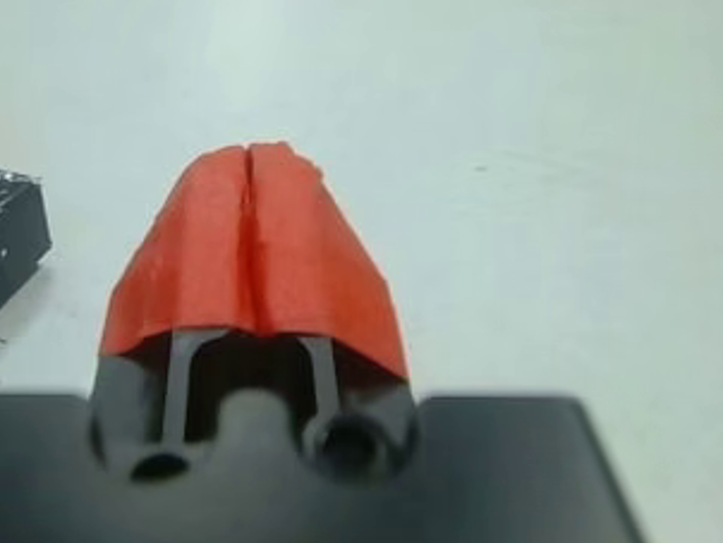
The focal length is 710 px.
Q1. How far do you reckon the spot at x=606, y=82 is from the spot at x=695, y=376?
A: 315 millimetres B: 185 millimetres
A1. B

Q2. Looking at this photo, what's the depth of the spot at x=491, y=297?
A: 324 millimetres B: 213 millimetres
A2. B

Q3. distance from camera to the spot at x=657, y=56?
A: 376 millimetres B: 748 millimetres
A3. A

